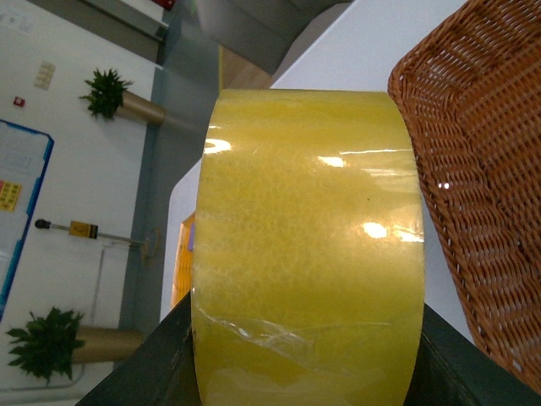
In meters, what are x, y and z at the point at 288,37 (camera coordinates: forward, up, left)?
(1.265, 0.639, -0.068)

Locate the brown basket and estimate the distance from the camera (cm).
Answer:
[482, 169], 31.8 cm

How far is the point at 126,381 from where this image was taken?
0.195 ft

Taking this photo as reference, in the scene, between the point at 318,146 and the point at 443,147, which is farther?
the point at 443,147

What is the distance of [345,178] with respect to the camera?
72mm

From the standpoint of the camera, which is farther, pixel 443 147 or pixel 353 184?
pixel 443 147

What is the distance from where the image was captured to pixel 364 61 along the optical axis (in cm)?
50.7

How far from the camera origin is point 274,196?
0.070m

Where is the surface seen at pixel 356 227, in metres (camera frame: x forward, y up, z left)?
(0.069, -0.004, -0.018)

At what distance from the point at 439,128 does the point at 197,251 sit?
0.343 m

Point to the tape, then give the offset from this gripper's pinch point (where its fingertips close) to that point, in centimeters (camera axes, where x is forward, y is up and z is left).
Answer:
(308, 229), offset (-3.1, 1.8, 0.0)

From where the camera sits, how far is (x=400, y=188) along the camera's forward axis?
0.234 ft

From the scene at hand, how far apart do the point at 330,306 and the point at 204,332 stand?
2.6cm

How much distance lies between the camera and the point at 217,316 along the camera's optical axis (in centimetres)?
6.7

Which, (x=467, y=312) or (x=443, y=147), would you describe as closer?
(x=467, y=312)

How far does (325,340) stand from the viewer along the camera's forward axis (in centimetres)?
6.8

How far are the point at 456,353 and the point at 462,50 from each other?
360 millimetres

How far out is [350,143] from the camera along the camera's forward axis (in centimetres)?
7.5
